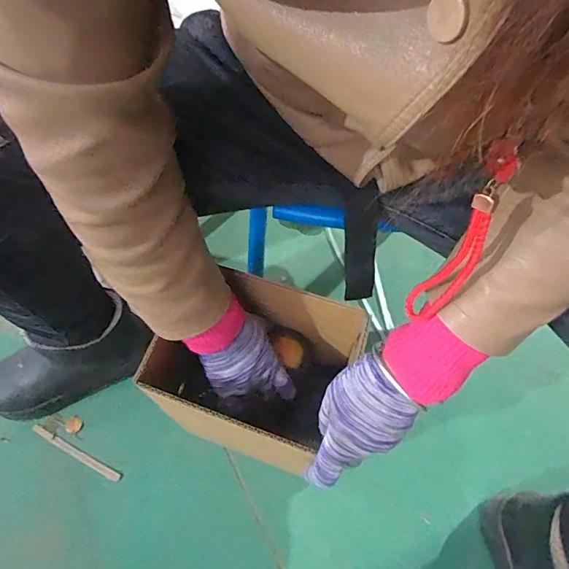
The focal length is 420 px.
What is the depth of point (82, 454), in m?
0.591
